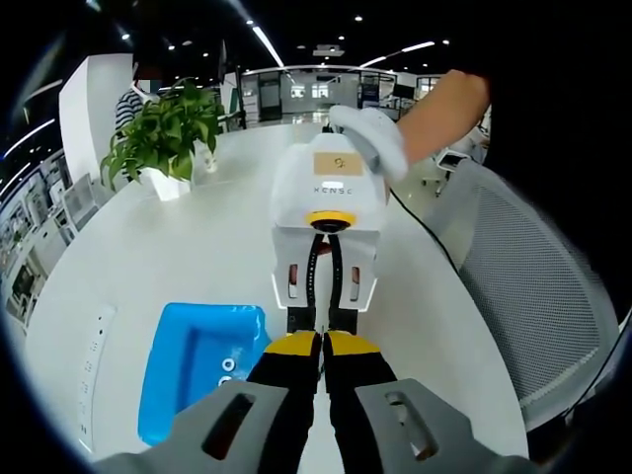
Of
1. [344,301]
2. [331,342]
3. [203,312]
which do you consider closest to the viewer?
[331,342]

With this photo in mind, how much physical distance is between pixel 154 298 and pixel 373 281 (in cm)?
31.7

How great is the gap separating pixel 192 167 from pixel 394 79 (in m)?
6.359

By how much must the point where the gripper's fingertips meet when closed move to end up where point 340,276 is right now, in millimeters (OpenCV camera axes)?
(12, -28, 43)

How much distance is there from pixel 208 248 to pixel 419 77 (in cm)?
683.2

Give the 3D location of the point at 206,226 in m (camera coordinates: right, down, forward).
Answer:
(-0.234, -0.023, 0.385)

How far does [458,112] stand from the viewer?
0.585 feet

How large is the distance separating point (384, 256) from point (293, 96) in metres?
6.274

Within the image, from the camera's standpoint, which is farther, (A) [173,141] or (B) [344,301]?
(A) [173,141]

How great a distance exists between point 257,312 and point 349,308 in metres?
0.089

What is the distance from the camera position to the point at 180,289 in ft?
0.846

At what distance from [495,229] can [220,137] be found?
163.1 centimetres

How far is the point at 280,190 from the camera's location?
0.358ft

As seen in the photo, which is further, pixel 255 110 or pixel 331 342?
pixel 255 110

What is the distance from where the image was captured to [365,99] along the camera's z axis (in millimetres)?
4859

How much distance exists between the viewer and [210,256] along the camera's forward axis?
31.7cm

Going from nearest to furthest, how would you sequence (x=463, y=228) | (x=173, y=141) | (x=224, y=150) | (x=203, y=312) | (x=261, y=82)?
(x=203, y=312) < (x=463, y=228) < (x=173, y=141) < (x=224, y=150) < (x=261, y=82)

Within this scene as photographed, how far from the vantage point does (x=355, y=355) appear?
3.06 inches

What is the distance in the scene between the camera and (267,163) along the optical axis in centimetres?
68.0

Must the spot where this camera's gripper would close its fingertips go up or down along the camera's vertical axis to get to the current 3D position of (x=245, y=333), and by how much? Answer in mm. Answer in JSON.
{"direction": "down", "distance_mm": 49}

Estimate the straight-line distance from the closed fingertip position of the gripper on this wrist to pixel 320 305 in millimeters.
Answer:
134

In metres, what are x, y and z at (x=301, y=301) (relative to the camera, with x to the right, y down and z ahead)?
(-0.014, 0.049, 0.155)

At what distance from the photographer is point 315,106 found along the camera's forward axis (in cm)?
516.7

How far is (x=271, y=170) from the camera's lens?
2.039ft

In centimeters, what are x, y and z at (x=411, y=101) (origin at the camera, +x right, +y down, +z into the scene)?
(226.9, -339.8, 402.0)

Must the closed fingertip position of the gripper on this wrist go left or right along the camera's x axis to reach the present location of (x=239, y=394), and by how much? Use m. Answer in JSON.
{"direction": "left", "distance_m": 0.029}
